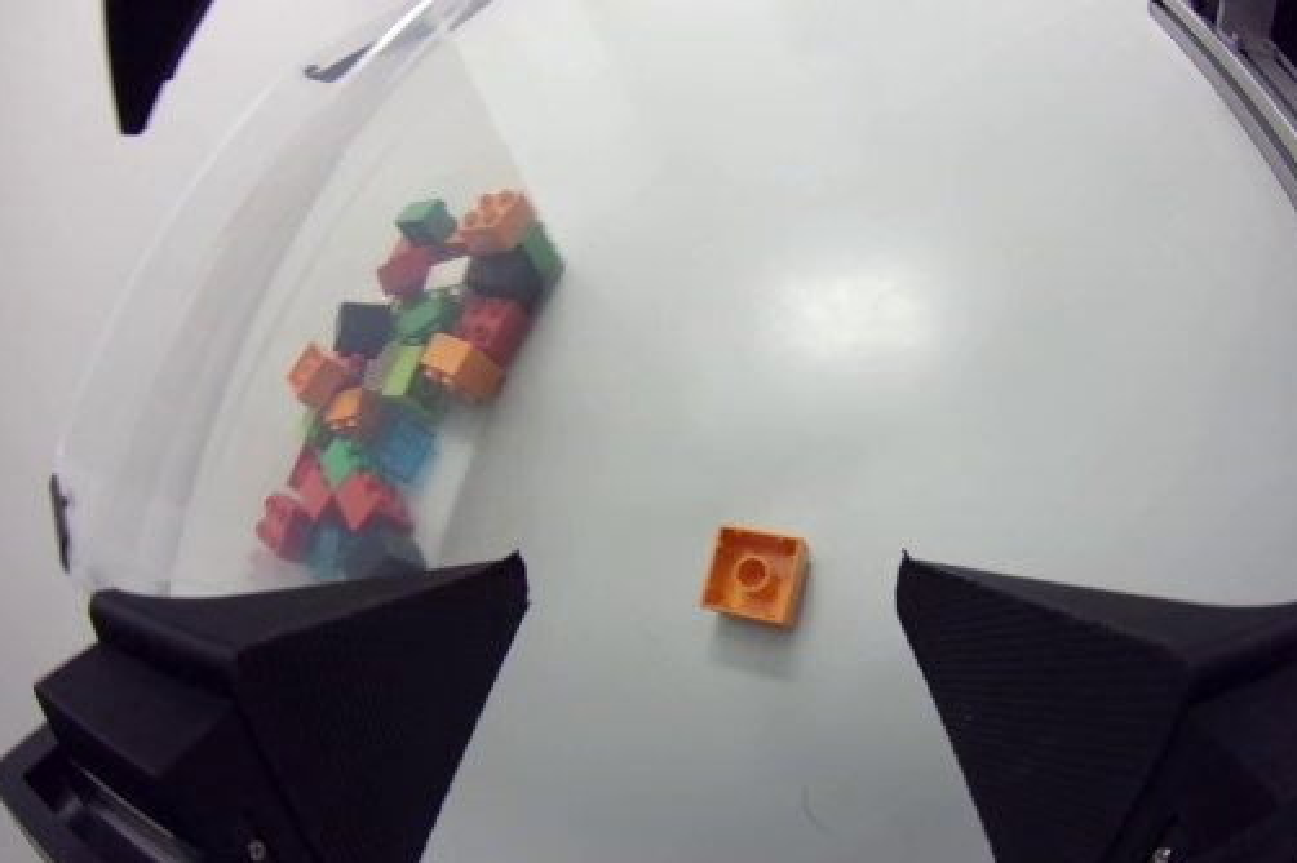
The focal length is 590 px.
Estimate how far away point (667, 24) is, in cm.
44.8
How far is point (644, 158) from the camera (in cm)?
35.5
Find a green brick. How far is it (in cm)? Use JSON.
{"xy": [427, 223], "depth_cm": 22.7}
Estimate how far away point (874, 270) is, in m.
0.266
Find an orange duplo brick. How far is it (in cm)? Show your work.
Pixel: (760, 559)
Edges: (745, 615), (765, 532)
Size in pixels = sqrt((765 - 745)**2 + (615 - 532)**2) = 85 px
Real size ~ 3.2 cm
Distance = focal length * real size / size in pixels = 590 * 3.2 / 85 = 22.2 cm
